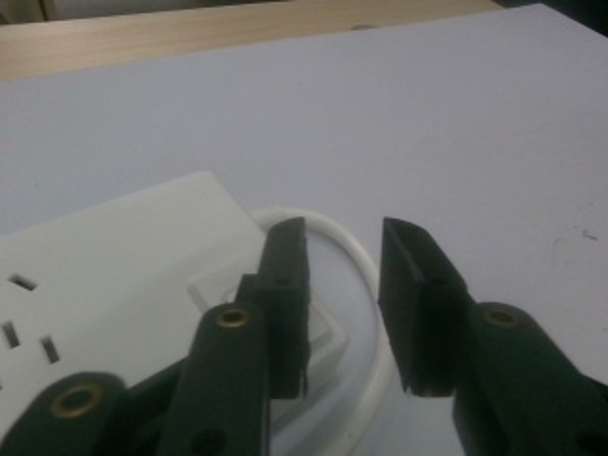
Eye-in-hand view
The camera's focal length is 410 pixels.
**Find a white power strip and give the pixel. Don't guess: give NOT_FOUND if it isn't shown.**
90,276

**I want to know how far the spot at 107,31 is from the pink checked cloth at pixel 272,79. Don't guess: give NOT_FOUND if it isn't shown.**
NOT_FOUND

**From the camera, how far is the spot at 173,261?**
Around 12.9 cm.

